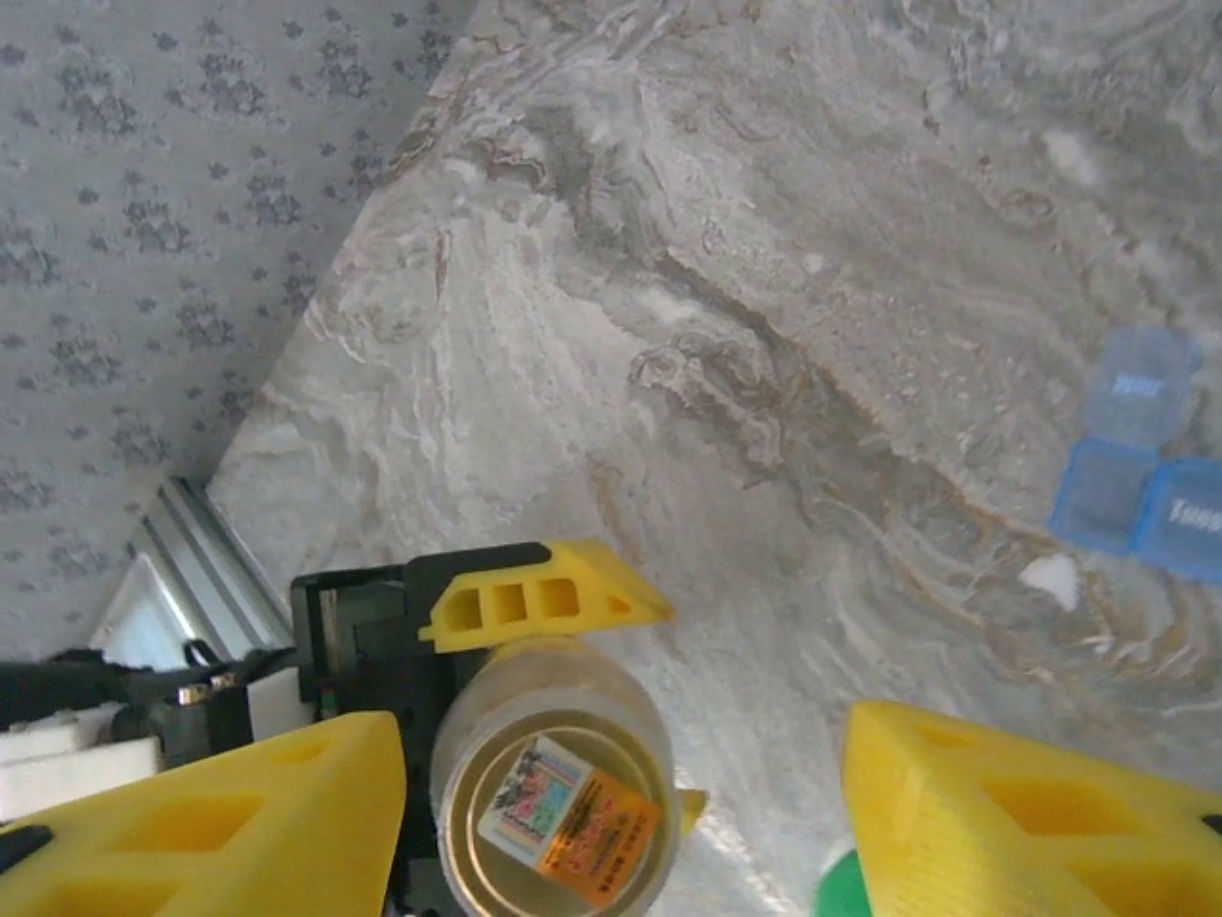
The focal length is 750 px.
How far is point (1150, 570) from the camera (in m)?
0.272
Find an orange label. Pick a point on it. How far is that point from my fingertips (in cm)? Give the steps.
Where the fingertips would meet: at (622, 741), depth ≈ 9.3 cm
Orange label: at (592, 858), depth ≈ 12.0 cm
Ahead = object depth - fingertip depth = 12.0 - 9.3 = 2.7 cm
Right of the fingertips ≈ -0.4 cm
Down from the fingertips ≈ 2.9 cm
Straight-line distance = sqrt(ahead^2 + right^2 + down^2) = sqrt(2.7^2 + (-0.4)^2 + 2.9^2) = 4.0 cm
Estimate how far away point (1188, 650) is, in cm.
26.2
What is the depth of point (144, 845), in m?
0.067
